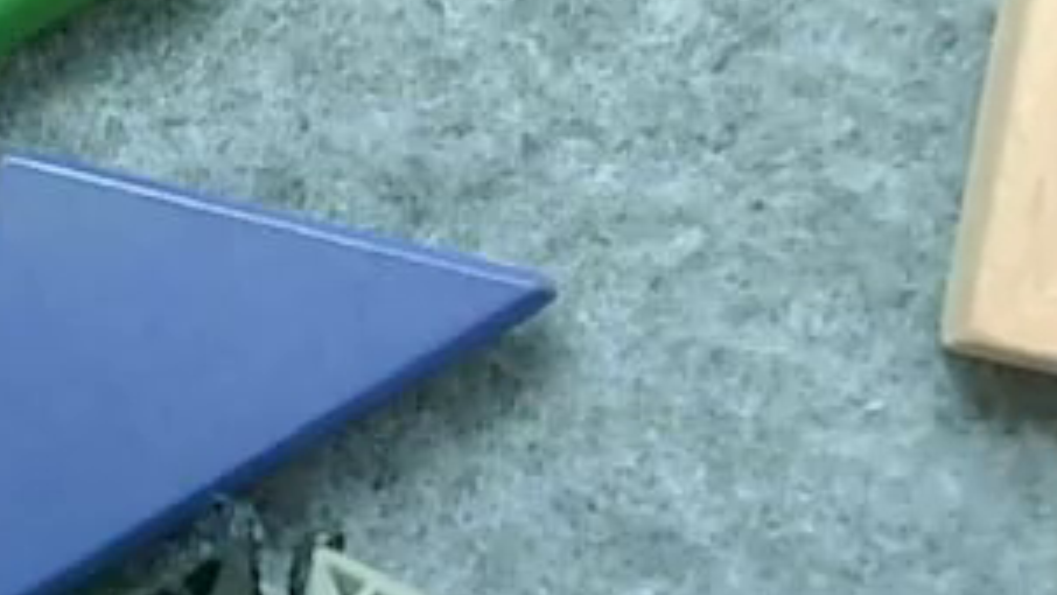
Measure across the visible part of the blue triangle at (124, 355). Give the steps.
Physical size ≈ 3.3 cm
Edge pixels: (7, 156), (210, 499)
Apparent size = sqrt((210 - 7)^2 + (499 - 156)^2) = 399 px
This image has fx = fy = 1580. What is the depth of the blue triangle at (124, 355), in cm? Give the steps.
Depth = focal length * physical size / apparent size = 1580 * 3.3 / 399 = 13.1 cm
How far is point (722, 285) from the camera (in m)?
0.133
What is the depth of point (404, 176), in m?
0.137
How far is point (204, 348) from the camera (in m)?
0.127
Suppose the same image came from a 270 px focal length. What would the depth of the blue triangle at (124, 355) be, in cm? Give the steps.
Depth = focal length * physical size / apparent size = 270 * 3.3 / 399 = 2.2 cm
